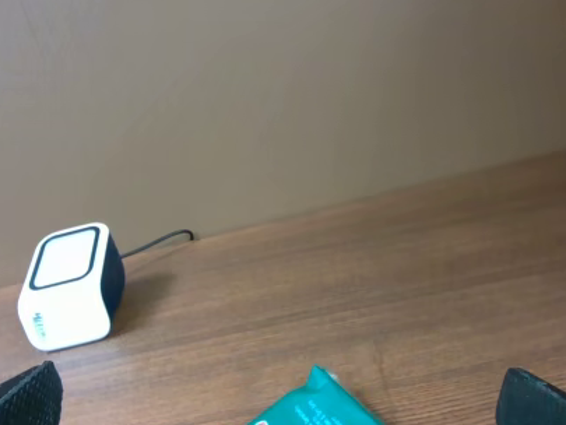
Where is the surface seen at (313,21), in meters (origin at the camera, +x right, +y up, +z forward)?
(0.036, 0.224, 0.537)

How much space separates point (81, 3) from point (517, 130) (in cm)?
56.6

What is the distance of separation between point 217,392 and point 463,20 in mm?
499

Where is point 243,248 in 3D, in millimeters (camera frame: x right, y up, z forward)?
(-50, -46, 580)

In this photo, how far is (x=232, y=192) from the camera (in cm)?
61.6

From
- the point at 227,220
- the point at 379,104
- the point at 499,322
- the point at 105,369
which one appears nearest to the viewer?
the point at 499,322

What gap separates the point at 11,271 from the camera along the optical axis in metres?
0.64

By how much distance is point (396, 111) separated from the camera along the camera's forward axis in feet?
1.93

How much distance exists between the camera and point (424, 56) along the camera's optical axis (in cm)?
56.3

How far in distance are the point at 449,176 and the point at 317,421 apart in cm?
45.0

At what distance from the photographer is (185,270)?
56.5 centimetres

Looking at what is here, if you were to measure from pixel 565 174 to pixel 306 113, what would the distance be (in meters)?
0.33

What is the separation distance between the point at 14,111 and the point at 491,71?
1.954 ft

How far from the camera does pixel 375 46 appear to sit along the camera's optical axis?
0.55m

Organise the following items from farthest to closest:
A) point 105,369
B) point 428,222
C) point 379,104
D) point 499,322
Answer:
point 379,104, point 428,222, point 105,369, point 499,322

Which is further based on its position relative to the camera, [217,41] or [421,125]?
[421,125]

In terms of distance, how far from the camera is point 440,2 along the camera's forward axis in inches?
21.21

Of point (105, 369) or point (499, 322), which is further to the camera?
point (105, 369)

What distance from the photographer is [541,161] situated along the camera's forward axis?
614mm

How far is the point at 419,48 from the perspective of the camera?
0.56 m

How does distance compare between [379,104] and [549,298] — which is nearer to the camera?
[549,298]

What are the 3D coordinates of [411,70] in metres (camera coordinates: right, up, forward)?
(0.160, 0.177, 0.569)

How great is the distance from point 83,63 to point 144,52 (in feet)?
0.24
